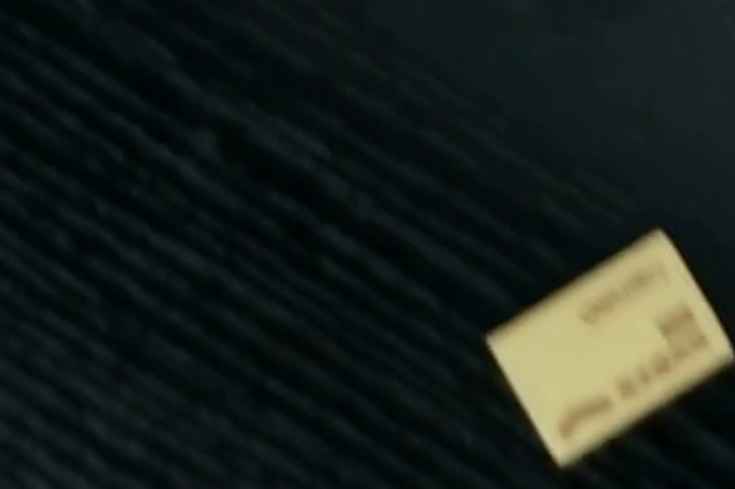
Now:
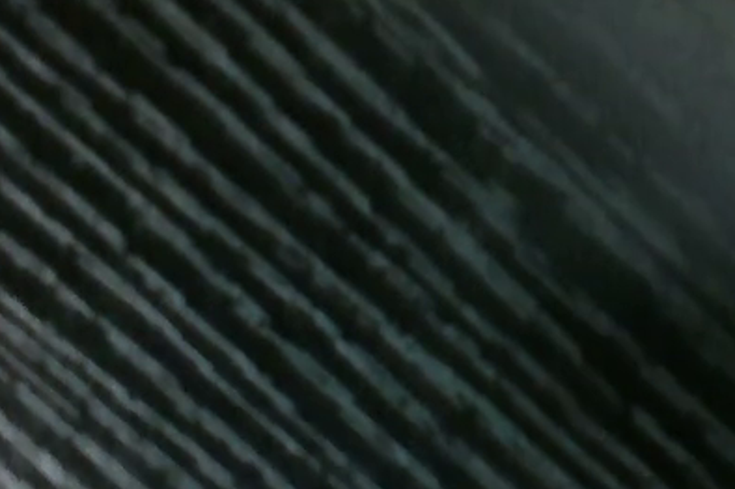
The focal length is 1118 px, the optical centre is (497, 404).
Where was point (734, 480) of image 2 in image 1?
[395, 296]
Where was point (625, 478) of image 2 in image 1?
[325, 306]
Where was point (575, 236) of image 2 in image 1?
[260, 156]
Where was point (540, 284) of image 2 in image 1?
[244, 190]
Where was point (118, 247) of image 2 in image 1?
out of view
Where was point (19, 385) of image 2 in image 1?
out of view
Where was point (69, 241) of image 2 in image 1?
out of view
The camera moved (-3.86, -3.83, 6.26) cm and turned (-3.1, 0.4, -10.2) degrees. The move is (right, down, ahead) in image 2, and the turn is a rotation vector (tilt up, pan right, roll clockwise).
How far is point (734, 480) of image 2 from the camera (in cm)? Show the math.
Same point in image 1: (395, 296)
Lens distortion: small
Corrected for the turn = (395, 296) rotated by (3.1, -0.4, 10.2) degrees = (413, 218)
Shift in x = 413 - 734 = -321 px
Pixels from centre = 413 - 497 = -84 px
Depth = (focal length × move right - pixels from centre × move ahead) / shift = (1118 × (-3.86) - (-84) × 6.26) / (-321) = (-4315.48 - (-525.84)) / (-321) = -3789.64 / (-321) = 11.8 cm
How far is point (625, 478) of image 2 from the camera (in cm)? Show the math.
Same point in image 1: (325, 306)
Lens distortion: small
Corrected for the turn = (325, 306) rotated by (3.1, -0.4, 10.2) degrees = (341, 215)
Shift in x = 341 - 625 = -284 px
Pixels from centre = 341 - 497 = -156 px
Depth = (focal length × move right - pixels from centre × move ahead) / shift = (1118 × (-3.86) - (-156) × 6.26) / (-284) = (-4315.48 - (-976.56)) / (-284) = -3338.92 / (-284) = 11.8 cm
